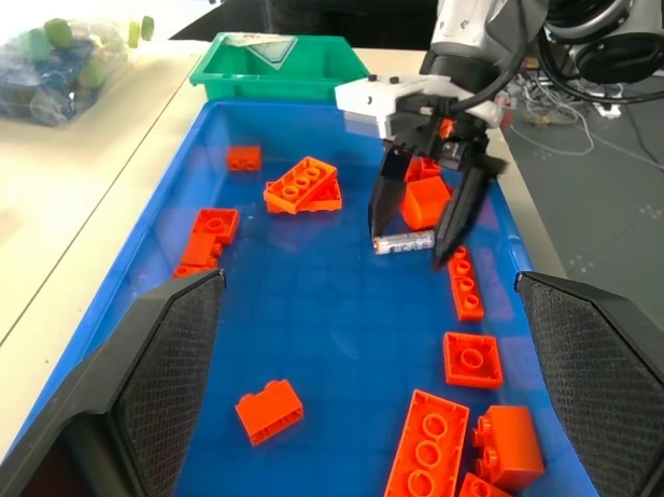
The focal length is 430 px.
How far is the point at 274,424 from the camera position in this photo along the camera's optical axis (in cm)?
21.5

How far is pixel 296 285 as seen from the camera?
0.944 feet

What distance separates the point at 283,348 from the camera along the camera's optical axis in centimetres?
25.3

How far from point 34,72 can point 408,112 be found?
402 millimetres

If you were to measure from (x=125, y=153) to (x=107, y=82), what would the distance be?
0.16 metres

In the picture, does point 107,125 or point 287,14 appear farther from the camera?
point 287,14

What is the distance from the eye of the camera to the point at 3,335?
264 mm

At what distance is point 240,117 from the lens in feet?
1.23

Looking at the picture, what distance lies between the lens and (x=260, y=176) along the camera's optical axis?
37.7cm

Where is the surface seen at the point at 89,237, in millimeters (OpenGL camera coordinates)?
(-189, 9, -327)

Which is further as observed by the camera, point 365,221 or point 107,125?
point 107,125

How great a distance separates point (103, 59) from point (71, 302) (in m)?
0.36

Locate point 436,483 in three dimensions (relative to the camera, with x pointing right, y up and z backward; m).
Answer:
(0.048, -0.109, -0.192)

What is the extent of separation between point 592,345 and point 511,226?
196mm

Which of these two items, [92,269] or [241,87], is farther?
[241,87]

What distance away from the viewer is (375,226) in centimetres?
31.3

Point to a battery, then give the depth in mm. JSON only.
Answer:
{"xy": [405, 241], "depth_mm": 303}

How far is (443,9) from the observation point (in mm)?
274
